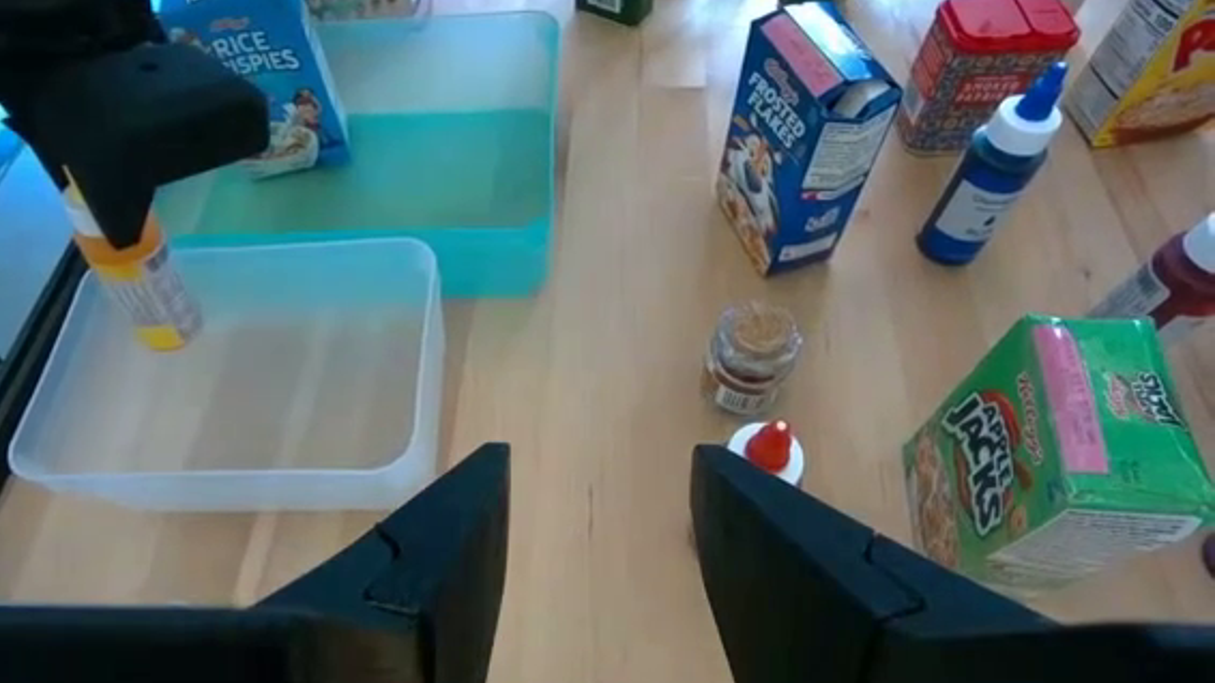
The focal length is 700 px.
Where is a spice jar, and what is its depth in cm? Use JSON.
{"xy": [754, 357], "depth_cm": 31.8}
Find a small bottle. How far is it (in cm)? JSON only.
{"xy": [140, 284], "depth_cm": 31.9}
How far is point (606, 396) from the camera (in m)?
0.37
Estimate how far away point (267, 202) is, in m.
0.47
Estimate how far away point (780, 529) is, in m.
0.07
